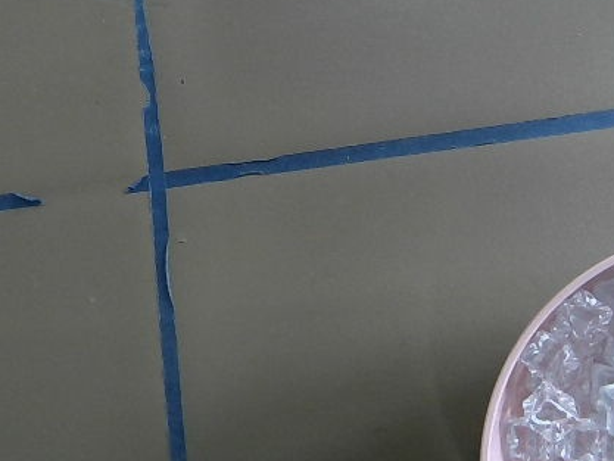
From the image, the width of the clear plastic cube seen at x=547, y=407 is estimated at 2.1 centimetres.
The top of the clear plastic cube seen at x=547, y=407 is 5.2 centimetres above the tabletop.
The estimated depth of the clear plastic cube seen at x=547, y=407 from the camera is 31.9 centimetres.
